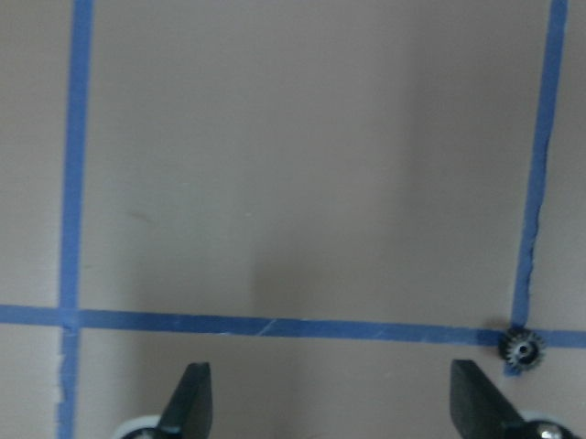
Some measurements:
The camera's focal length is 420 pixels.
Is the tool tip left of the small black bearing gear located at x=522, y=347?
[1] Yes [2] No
[1] Yes
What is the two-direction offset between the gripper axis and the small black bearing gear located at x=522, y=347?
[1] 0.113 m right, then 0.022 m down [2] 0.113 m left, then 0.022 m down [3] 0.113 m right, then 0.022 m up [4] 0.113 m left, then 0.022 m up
[1] 0.113 m right, then 0.022 m down
